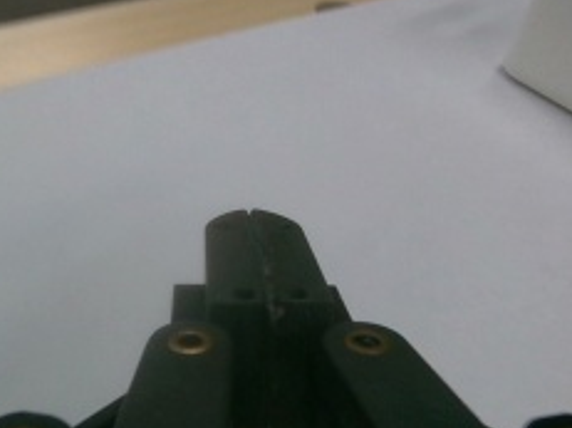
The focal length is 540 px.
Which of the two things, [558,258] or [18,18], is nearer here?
[558,258]

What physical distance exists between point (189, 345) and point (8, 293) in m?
0.16

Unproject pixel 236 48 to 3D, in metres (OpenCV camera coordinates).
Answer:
(-0.034, -0.111, 0.361)

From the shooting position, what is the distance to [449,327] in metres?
0.24

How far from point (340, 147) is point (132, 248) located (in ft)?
0.46

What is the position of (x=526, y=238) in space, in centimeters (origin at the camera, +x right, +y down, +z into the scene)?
(12.0, 1.3, 29.6)

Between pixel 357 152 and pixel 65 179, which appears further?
pixel 357 152

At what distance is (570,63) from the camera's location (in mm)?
375

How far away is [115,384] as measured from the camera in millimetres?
186

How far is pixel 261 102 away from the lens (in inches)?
12.80

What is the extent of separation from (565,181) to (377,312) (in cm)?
16.8

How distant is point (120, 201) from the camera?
0.802 feet

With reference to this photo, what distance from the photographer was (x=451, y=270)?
0.27m

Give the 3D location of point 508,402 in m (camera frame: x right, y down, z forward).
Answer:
(0.086, 0.074, 0.226)

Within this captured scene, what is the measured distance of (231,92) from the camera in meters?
0.32

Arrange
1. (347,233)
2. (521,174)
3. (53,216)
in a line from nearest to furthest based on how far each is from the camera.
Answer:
(53,216)
(347,233)
(521,174)

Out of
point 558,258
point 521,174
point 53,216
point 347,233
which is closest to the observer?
point 53,216

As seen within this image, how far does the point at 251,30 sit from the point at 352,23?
8.5 centimetres

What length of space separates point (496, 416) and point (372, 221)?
0.333 ft

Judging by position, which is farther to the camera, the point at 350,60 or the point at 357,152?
the point at 350,60

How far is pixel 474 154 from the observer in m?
0.34

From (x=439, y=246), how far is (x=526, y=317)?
48 millimetres

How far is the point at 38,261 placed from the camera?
0.694 feet
